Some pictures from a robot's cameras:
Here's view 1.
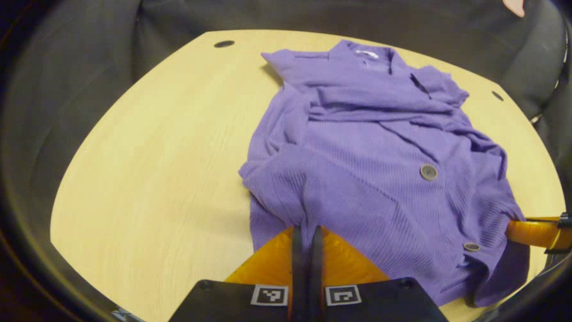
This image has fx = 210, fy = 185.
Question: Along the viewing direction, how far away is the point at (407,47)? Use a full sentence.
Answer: From the viewpoint of this photo, the point at (407,47) is 18.5 inches away.

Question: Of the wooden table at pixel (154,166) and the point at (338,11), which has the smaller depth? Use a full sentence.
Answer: Looking at the wooden table at pixel (154,166) and the point at (338,11), what sits nearer the lens is the wooden table at pixel (154,166).

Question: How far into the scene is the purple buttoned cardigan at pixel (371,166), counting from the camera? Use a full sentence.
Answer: The purple buttoned cardigan at pixel (371,166) appears at a camera distance of 8.4 inches.

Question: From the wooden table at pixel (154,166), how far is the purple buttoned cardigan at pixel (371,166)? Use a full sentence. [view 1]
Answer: The distance separating the wooden table at pixel (154,166) and the purple buttoned cardigan at pixel (371,166) is roughly 10.6 inches.

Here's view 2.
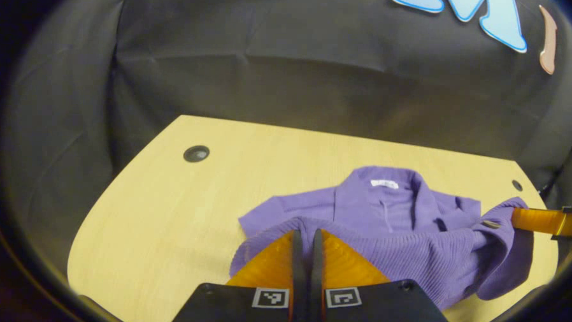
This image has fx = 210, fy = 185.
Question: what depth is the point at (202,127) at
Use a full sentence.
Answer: In camera coordinates, the point at (202,127) has a depth of 19.0 inches.

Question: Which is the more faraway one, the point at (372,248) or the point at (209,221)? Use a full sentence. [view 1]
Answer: Out of the point at (372,248) and the point at (209,221), the one further from the camera is the point at (209,221).

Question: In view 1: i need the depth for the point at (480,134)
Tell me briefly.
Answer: The depth of the point at (480,134) is 8.4 inches.

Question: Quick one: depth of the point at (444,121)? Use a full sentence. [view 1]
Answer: The camera sees the point at (444,121) at a depth of 9.4 inches.

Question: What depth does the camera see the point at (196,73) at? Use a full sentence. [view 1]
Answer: The point at (196,73) appears at a camera distance of 14.4 inches.

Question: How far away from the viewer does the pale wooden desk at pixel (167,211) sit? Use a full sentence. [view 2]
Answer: From where the picture was taken, the pale wooden desk at pixel (167,211) is about 11.2 inches away.

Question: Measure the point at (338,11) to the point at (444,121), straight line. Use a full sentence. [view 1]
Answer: The point at (444,121) lies at a distance from the point at (338,11) of about 19.0 inches.

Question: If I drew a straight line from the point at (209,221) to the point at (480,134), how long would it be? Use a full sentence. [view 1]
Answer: A string stretched from the point at (209,221) to the point at (480,134) would measure 16.1 inches.

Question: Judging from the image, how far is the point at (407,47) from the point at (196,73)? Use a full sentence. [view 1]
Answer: The straight-line distance between the point at (407,47) and the point at (196,73) is 24.5 inches.

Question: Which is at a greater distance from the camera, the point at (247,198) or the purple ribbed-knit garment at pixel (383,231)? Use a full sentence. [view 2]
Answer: Seen from the camera, of the point at (247,198) and the purple ribbed-knit garment at pixel (383,231) the further one is the point at (247,198).

